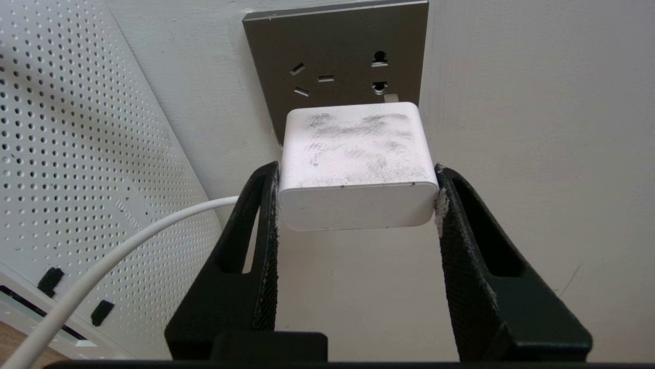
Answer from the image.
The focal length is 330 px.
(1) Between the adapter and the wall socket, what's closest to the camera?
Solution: adapter
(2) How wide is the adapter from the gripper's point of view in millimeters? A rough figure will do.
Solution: 54
